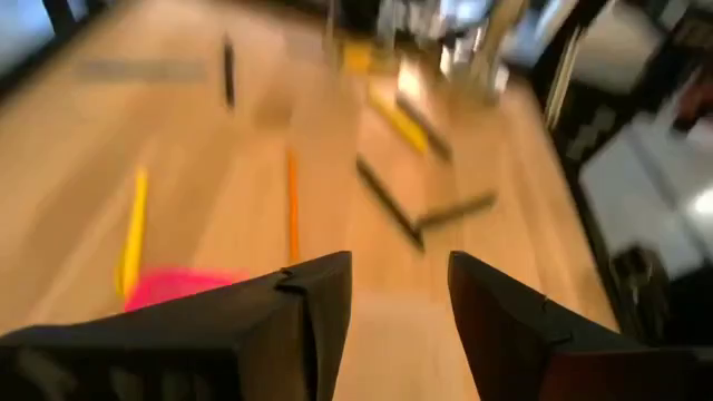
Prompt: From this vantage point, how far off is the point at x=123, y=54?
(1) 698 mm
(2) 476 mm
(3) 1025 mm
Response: (2)

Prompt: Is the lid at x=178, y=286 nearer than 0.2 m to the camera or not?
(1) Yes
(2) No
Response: (2)

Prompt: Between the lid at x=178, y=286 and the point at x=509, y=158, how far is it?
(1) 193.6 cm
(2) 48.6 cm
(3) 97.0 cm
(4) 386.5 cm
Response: (2)

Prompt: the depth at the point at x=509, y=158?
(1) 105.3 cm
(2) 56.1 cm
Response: (2)

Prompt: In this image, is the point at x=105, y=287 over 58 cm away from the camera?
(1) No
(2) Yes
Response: (1)

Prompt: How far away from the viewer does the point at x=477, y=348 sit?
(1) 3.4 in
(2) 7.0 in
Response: (1)

